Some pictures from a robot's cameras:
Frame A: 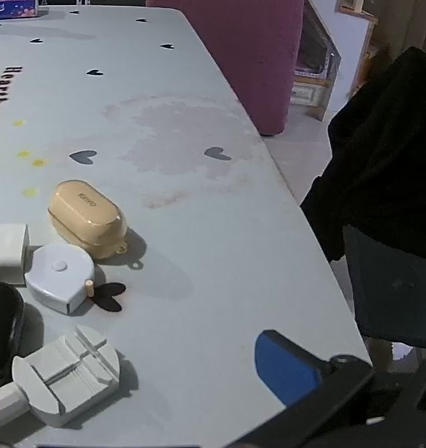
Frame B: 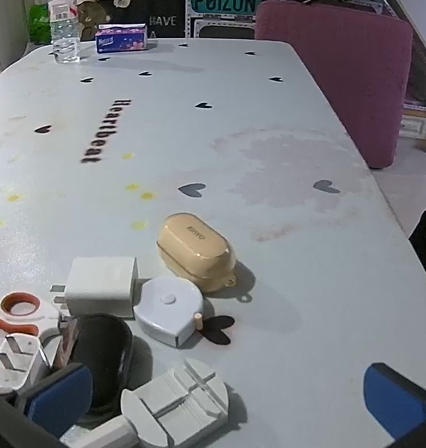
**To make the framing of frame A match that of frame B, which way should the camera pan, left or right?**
left

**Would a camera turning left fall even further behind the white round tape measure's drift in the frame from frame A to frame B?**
yes

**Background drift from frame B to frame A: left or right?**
left

